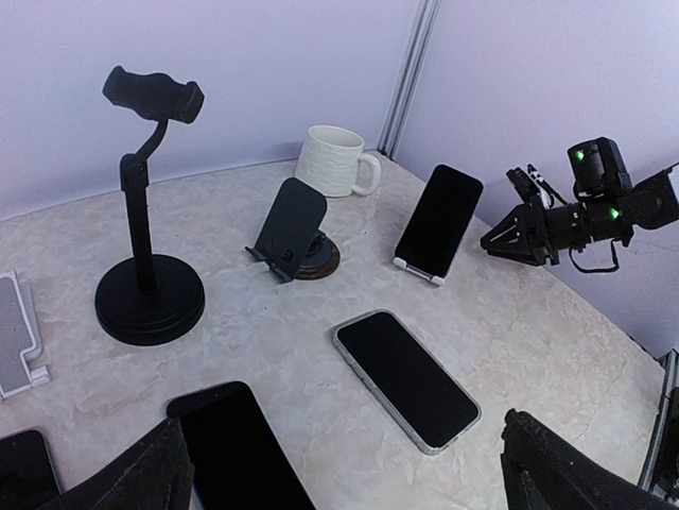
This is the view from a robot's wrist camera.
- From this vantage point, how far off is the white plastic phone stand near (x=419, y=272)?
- 45.6 cm
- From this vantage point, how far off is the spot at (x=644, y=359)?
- 42.6 cm
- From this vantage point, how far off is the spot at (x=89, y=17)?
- 32.3 cm
